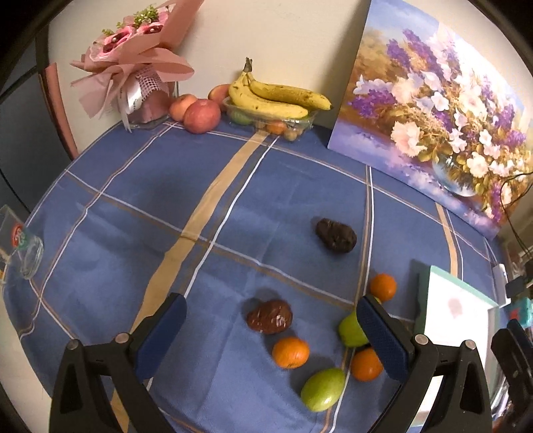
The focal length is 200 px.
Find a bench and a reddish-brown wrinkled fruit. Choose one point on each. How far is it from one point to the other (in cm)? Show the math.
Bench: pixel (133, 206), depth ~ 25.0 cm
Reddish-brown wrinkled fruit: pixel (270, 315), depth ~ 18.1 cm
Offset across the image ~ 23.3 cm
Depth offset = 25.0 - 18.1 = 6.9 cm
Distance = sqrt(offset across the image**2 + depth offset**2) = sqrt(23.3**2 + 6.9**2) = 24.3 cm
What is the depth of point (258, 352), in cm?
18.1
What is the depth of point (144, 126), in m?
0.358
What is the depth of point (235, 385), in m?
0.160
